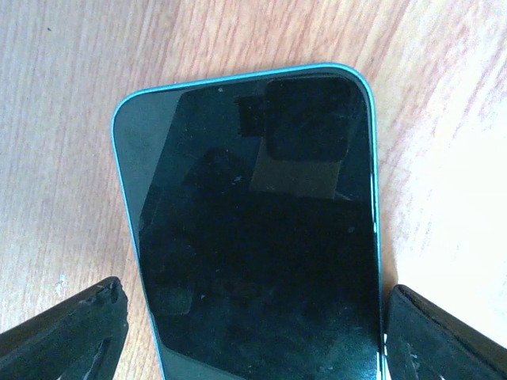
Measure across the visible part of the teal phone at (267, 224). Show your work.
Actual span ≈ 7.5 cm
Endpoints: (131, 231), (379, 220)
Apparent span = √((379 − 131)² + (231 − 220)²) = 248 px
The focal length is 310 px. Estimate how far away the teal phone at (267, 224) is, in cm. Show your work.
Distance = focal length × actual span ÷ apparent span = 310 × 7.5 ÷ 248 = 9.4 cm
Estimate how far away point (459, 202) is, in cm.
8.7
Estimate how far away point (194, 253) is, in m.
0.097
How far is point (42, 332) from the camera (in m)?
0.060
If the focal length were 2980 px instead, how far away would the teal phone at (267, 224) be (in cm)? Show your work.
Distance = focal length × actual span ÷ apparent span = 2980 × 7.5 ÷ 248 = 90.1 cm
